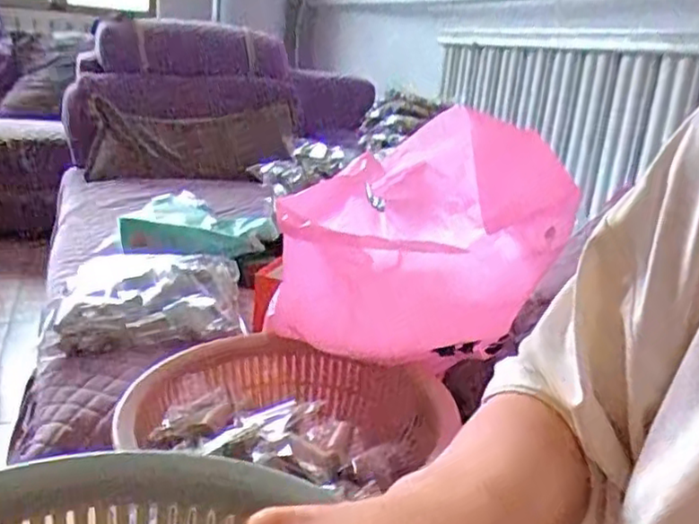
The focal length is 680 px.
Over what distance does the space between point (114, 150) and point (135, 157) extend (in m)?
0.121

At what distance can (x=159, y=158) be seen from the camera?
2.182 m

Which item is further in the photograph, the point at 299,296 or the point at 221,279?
the point at 221,279

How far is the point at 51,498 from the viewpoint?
329 millimetres

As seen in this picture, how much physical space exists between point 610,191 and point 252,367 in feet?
2.953

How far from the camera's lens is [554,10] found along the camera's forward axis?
159.2 cm

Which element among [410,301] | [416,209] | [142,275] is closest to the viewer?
[410,301]

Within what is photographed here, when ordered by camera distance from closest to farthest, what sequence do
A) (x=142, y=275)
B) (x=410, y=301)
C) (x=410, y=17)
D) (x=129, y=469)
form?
(x=129, y=469)
(x=410, y=301)
(x=142, y=275)
(x=410, y=17)

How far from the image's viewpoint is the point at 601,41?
132.8 cm

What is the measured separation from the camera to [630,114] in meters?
1.285

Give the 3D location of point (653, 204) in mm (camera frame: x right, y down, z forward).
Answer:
(127, -24, 284)

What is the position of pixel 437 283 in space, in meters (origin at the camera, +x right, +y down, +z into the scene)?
(0.076, 0.018, 0.590)

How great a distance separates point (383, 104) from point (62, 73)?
122.0 centimetres

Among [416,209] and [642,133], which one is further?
[642,133]

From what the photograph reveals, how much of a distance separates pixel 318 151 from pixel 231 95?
2.355ft

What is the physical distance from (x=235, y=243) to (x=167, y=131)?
100.6cm

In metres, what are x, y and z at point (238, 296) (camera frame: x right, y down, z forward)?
(-0.174, 0.054, 1.059)

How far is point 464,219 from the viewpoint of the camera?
72.5cm

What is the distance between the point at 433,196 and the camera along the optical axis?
717 mm

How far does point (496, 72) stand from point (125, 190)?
93.8 cm

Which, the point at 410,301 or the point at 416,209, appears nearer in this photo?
the point at 410,301

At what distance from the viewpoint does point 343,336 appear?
2.101ft

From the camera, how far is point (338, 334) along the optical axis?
640mm
